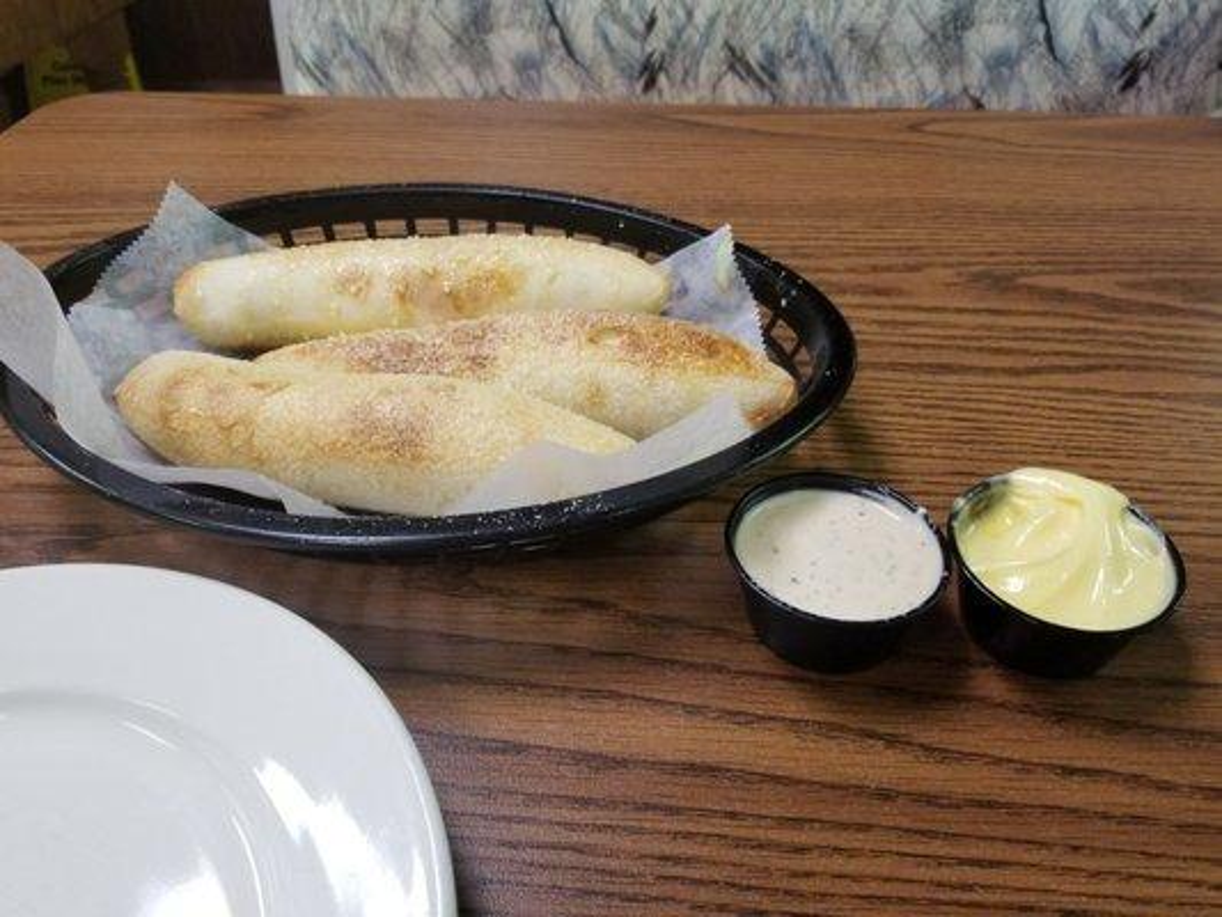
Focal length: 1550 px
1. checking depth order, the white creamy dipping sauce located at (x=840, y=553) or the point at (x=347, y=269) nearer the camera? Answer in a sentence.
Between the white creamy dipping sauce located at (x=840, y=553) and the point at (x=347, y=269), the one more in the foreground is the white creamy dipping sauce located at (x=840, y=553).
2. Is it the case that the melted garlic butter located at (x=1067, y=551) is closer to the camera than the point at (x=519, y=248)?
yep
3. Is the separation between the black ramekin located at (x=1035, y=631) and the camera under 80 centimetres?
yep
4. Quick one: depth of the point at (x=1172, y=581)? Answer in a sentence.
The distance between the lens and the point at (x=1172, y=581) is 41.9 centimetres.
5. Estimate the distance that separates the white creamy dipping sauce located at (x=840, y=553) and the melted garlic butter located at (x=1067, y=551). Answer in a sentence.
Between the white creamy dipping sauce located at (x=840, y=553) and the melted garlic butter located at (x=1067, y=551), the distance is 6.1 centimetres.
